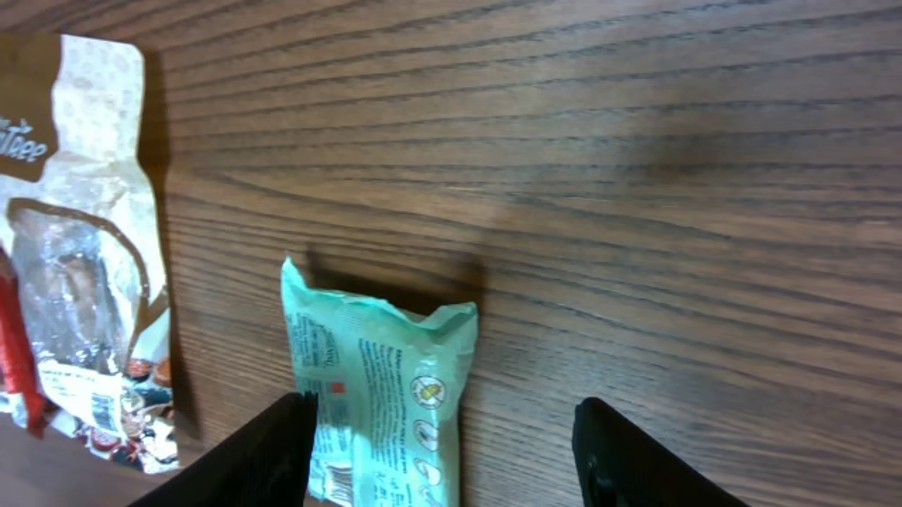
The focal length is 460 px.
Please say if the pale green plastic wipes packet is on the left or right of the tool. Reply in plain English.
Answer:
Left, judging by the image.
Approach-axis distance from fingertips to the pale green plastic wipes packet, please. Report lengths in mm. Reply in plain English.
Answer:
About 57 mm along the axis.
